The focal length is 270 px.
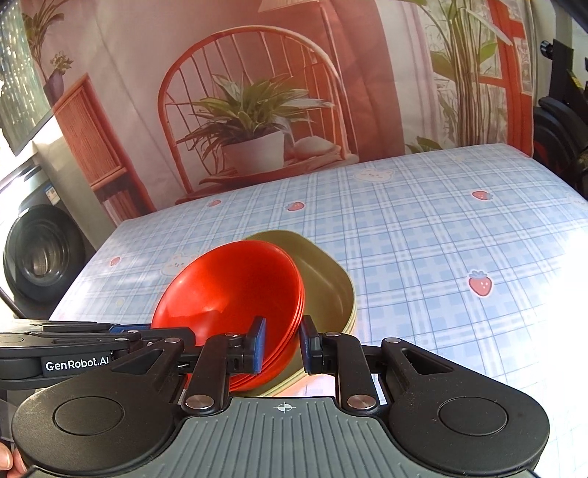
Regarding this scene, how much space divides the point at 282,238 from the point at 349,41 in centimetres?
45.5

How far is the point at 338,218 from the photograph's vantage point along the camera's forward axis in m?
0.350

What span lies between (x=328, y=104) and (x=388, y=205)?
0.302 meters

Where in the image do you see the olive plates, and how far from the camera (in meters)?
(327, 283), 0.213 meters

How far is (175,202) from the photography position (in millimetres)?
691

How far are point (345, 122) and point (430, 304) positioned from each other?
1.508ft

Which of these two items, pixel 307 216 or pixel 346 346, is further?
pixel 307 216

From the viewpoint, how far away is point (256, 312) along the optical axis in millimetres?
186

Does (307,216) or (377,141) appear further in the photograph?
(377,141)

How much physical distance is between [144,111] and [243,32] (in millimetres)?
293

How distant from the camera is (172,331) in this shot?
5.96 inches

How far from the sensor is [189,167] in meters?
0.623

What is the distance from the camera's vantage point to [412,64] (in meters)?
0.413

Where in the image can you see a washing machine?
[40, 253]

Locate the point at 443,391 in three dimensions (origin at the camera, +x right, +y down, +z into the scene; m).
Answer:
(0.041, 0.034, 0.054)

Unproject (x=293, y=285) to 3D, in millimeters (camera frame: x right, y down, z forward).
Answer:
(7, 16, 158)

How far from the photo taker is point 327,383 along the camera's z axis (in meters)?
0.190

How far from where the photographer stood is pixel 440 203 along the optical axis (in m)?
0.308

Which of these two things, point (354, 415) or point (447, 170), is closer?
point (354, 415)

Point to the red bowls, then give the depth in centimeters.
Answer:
(228, 294), 20.1 centimeters
